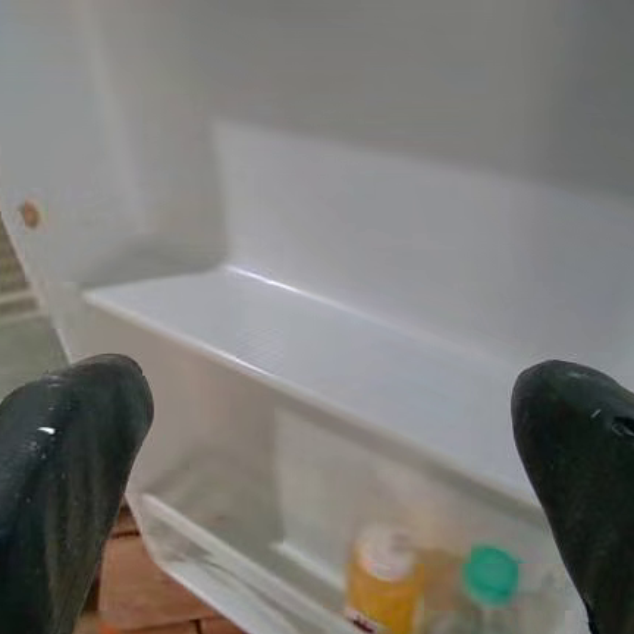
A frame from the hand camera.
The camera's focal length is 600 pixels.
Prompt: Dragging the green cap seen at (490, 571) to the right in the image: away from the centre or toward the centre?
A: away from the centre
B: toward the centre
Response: A: away from the centre

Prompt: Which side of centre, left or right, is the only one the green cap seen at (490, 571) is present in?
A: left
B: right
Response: B: right

